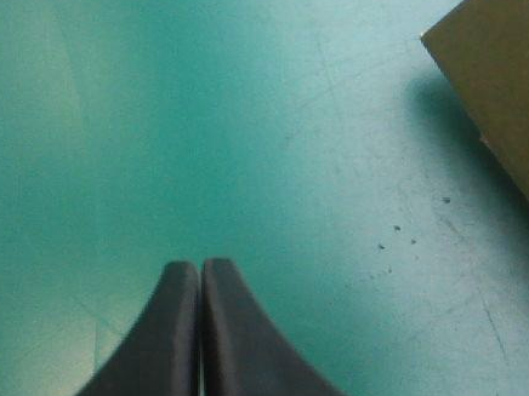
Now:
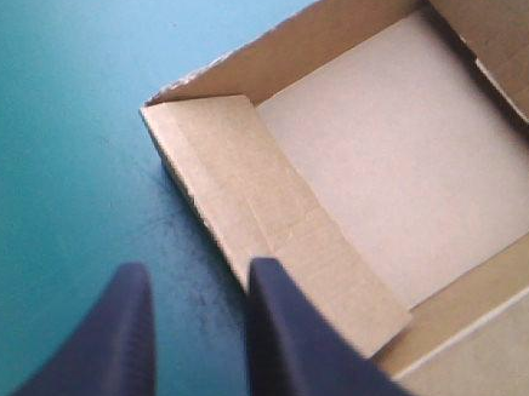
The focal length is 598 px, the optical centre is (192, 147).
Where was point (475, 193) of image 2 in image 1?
out of view
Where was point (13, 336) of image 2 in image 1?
[250, 126]
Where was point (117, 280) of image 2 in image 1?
on the gripper
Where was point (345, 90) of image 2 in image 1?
out of view
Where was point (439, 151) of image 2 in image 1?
out of view
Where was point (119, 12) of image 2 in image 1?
out of view
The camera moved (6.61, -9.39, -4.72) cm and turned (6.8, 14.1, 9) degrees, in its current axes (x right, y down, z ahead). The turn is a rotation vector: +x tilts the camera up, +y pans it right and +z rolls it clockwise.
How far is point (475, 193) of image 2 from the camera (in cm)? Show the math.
Match in image 1: out of view, so can't triangulate
Depth ≈ 38.6 cm
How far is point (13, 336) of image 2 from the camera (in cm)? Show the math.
Match in image 1: (250, 126)
Lens distortion: small
Corrected for the turn = (250, 126) rotated by (-6.8, -14.1, -9) degrees = (104, 200)
Parallax in y = 200 - 336 = -136 px
Pixels from centre = 200 - 147 = 53 px
Depth = (focal length * move down - pixels from centre * move ahead) / parallax = (598 * (-9.39) - 53 * (-4.72)) / (-136) = (-5615.22 - (-250.16)) / (-136) = -5365.06 / (-136) = 39.4 cm
